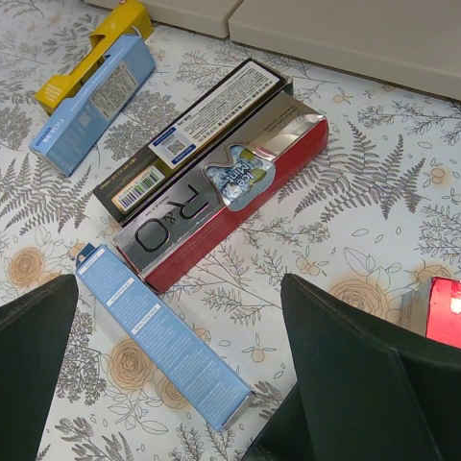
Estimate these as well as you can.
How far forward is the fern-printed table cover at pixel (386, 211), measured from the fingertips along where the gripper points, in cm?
11.6 centimeters

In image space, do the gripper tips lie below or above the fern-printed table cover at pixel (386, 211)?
below

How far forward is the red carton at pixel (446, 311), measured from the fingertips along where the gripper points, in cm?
2.0 centimeters

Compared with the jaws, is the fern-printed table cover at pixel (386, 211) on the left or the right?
right

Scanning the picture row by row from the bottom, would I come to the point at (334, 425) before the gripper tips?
yes

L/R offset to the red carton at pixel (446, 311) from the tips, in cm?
right by 14.9 centimeters

